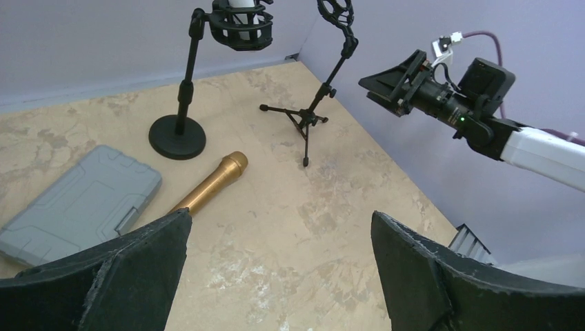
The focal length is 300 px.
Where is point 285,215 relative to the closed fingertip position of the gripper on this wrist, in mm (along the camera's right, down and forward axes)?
(-15, 73, 459)

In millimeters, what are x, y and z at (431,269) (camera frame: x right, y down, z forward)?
(39, 29, 85)

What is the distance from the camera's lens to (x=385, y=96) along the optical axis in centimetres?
53.9

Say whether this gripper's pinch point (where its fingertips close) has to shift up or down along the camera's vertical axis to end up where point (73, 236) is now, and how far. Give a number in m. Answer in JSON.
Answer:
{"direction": "down", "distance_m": 0.068}

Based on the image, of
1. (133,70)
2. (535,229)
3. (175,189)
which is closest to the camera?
(175,189)

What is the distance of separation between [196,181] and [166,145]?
0.297 ft

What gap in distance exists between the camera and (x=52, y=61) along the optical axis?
0.510m

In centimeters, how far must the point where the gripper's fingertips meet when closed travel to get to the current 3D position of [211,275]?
39.0

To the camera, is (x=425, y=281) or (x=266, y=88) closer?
(x=425, y=281)

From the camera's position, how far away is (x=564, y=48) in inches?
22.08

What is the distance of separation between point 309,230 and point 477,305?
55.4 cm

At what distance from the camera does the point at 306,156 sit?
0.703 metres

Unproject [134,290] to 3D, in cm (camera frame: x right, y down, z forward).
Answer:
(-5.1, 3.9, 9.2)

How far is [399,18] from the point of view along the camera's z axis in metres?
0.748

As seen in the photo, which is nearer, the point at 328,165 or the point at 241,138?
the point at 241,138

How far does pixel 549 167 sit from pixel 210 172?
1.848 ft

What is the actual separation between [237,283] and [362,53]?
694mm

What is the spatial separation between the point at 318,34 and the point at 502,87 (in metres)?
0.609

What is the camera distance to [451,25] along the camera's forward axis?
26.53 inches

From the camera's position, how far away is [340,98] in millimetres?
948

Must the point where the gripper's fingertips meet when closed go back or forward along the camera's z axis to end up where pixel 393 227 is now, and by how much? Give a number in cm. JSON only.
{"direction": "back", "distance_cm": 3.0}

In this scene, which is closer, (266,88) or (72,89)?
(72,89)

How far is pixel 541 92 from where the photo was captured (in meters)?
0.606

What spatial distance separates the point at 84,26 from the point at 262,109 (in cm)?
38.7

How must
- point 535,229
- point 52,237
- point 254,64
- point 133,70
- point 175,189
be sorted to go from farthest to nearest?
point 254,64, point 535,229, point 133,70, point 175,189, point 52,237

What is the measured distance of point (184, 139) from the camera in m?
0.591

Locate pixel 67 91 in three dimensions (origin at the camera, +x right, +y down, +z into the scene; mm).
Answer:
(-442, -148, 565)
